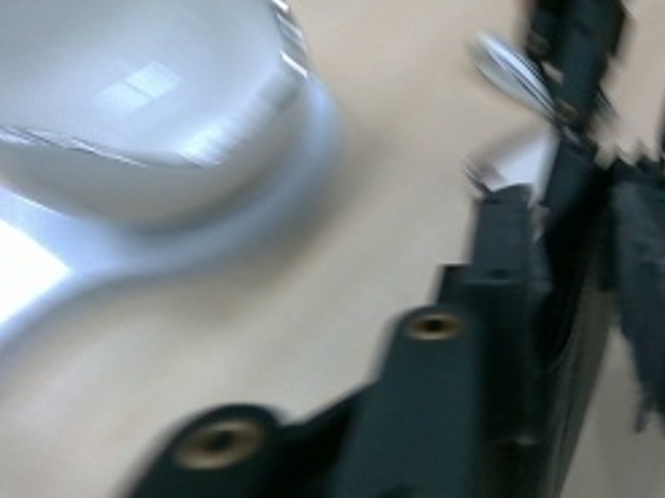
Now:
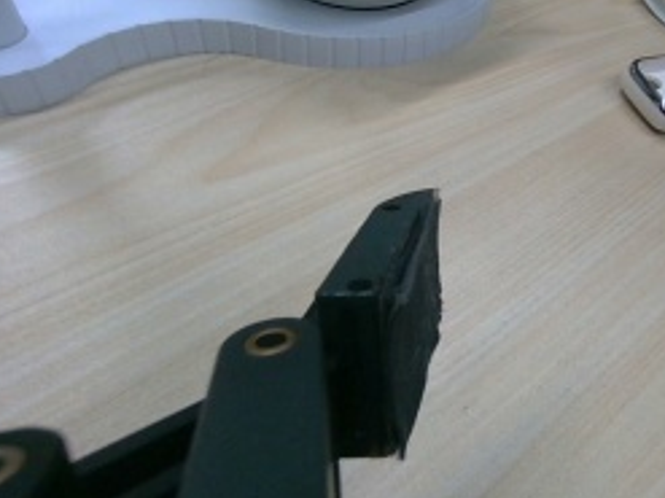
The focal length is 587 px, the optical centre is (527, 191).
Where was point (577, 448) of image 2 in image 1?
out of view
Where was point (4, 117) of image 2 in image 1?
out of view
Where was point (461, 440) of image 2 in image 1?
out of view
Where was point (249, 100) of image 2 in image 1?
[135, 342]
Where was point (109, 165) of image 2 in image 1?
[26, 461]
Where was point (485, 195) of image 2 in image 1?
[358, 358]
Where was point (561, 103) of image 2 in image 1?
[415, 228]
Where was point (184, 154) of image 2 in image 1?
[90, 423]
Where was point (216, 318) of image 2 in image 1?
out of view
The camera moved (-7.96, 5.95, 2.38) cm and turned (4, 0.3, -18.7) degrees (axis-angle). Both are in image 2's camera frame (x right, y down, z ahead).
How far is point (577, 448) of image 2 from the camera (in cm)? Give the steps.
Same point in image 1: out of view, so can't triangulate
Depth by eye ≈ 16.1 cm
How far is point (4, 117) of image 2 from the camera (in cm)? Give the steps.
Same point in image 1: out of view, so can't triangulate
Depth by eye ≈ 19.4 cm
